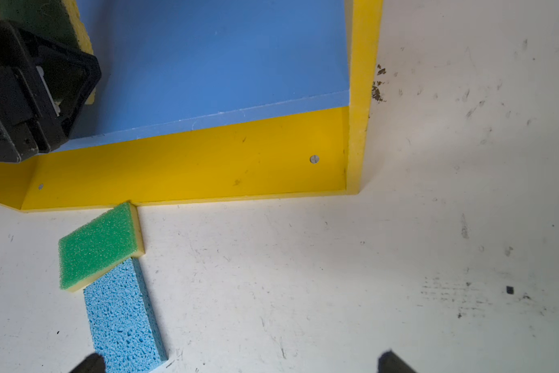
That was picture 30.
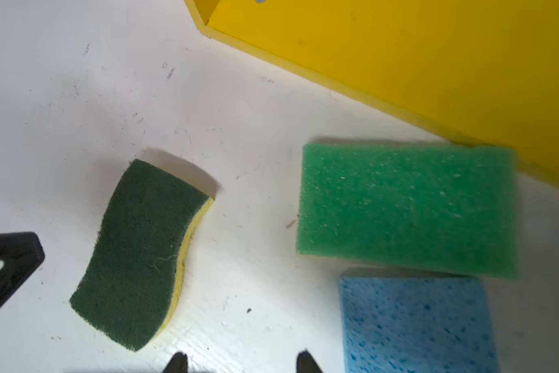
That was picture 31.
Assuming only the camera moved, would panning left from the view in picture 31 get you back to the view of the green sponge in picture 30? No.
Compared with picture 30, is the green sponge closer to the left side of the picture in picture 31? No.
